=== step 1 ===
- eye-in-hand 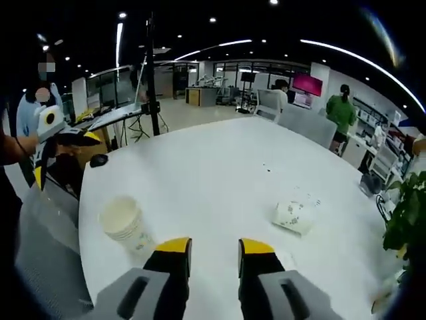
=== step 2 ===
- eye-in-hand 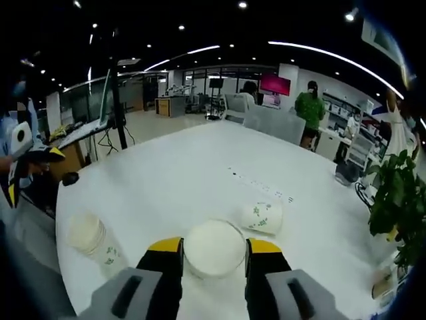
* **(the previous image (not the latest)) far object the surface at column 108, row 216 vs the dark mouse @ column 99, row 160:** the dark mouse @ column 99, row 160
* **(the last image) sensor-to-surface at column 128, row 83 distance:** 444 cm
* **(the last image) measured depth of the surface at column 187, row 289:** 17 cm
